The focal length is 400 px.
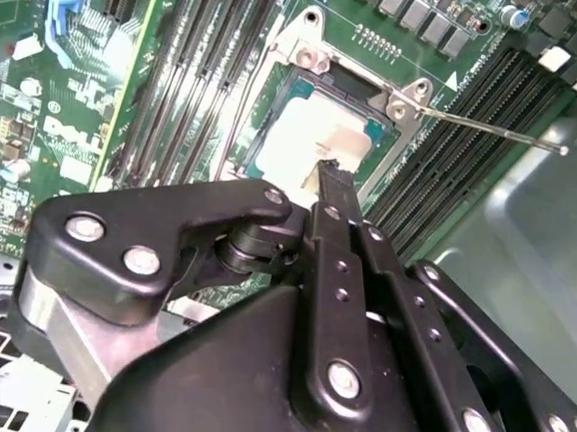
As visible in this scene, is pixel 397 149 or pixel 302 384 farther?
pixel 397 149

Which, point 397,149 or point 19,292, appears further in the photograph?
point 397,149

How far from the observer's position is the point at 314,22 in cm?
15.5

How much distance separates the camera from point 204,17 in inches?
6.04

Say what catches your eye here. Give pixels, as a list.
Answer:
- thin locking lever (493, 129)

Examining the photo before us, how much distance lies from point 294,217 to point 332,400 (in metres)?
0.070

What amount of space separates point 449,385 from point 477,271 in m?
0.129

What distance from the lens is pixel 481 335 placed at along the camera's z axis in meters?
0.104

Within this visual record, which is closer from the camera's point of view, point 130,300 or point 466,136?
point 130,300

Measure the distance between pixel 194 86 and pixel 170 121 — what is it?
20mm

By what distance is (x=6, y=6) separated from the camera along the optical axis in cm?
12.0

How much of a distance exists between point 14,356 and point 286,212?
23.2 centimetres

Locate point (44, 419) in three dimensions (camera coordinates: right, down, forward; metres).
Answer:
(-0.141, 0.118, 0.231)

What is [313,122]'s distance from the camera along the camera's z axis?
171 mm

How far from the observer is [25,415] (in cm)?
22.8

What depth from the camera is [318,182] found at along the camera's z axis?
6.11 inches

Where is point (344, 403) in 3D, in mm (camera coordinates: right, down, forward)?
(9, 29, 60)

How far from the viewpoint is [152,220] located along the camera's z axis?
83mm
